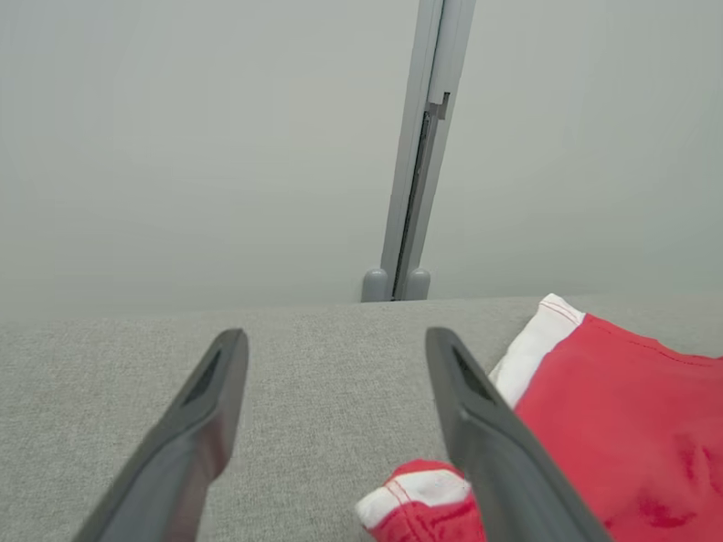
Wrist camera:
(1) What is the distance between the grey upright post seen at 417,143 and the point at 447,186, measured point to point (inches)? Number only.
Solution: 3.3
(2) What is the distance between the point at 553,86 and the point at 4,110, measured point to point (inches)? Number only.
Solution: 27.3
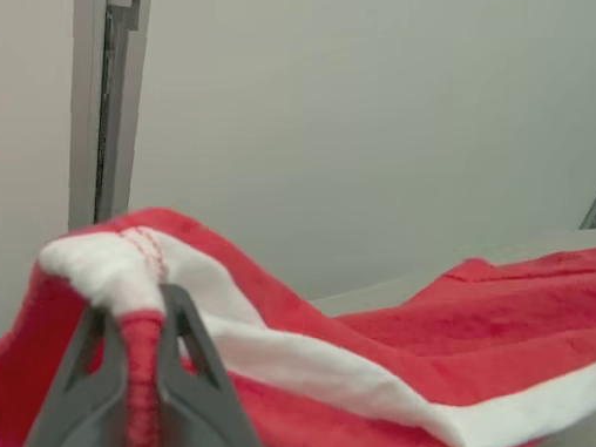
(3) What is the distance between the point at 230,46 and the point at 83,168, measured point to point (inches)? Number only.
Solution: 7.2
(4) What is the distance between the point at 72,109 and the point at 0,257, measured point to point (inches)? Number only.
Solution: 6.3
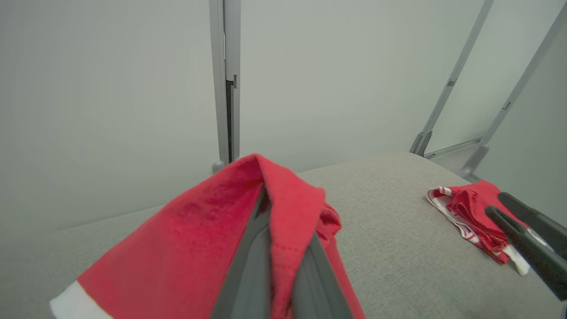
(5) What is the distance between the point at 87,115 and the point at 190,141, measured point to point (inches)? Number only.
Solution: 9.2
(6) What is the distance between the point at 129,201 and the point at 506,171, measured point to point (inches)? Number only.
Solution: 58.0
